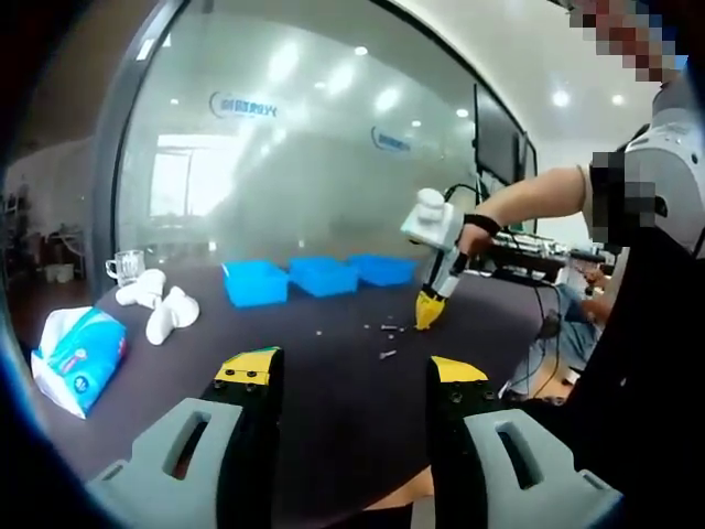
- the spot at x=437, y=229 distance from lens: 0.29 m.
- estimated depth of the spot at x=219, y=239: 0.63 m.
- the spot at x=437, y=229 / the spot at x=527, y=212 distance: 0.15 m.
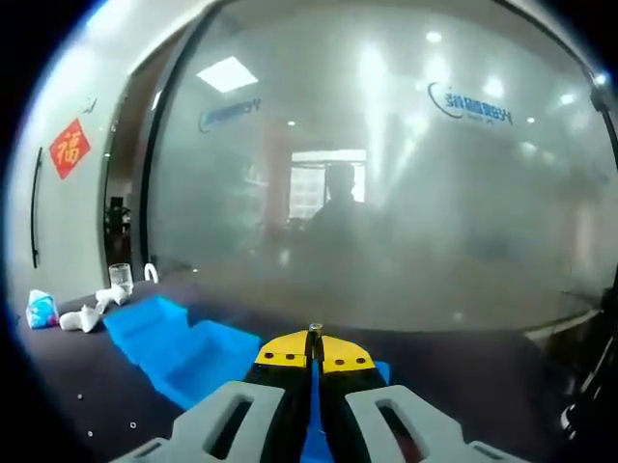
- the spot at x=298, y=217 distance from lens: 0.43 m.
- estimated depth of the spot at x=276, y=271: 0.46 m.
- the spot at x=407, y=215 / the spot at x=230, y=256 distance: 0.43 m.
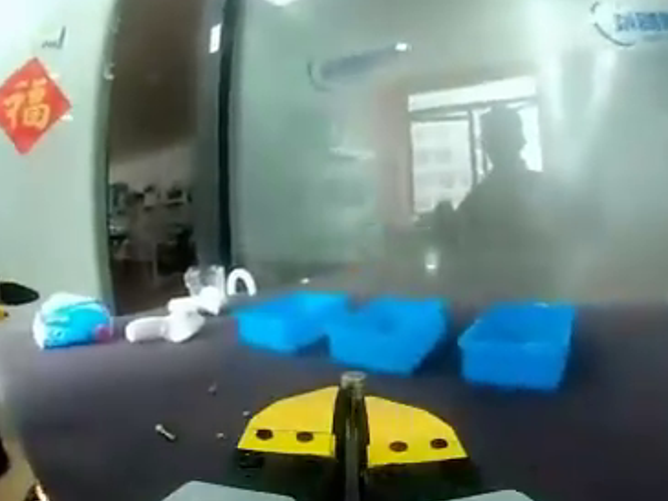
- the spot at x=182, y=44 distance from lens: 1.21 m.
- estimated depth of the spot at x=118, y=322: 0.67 m.
- the spot at x=388, y=372 / the spot at x=323, y=362 distance: 0.09 m.
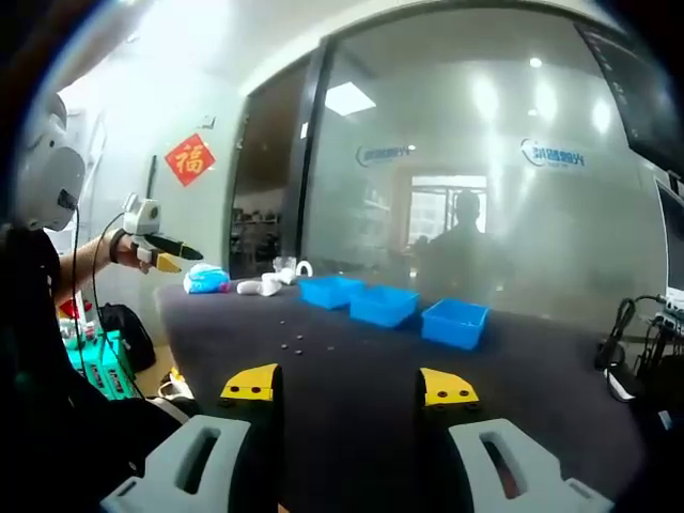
- the spot at x=277, y=143 distance from lens: 1.29 m.
- estimated depth of the spot at x=419, y=218: 0.74 m.
- the spot at x=220, y=153 / the spot at x=277, y=130 distance: 0.59 m.
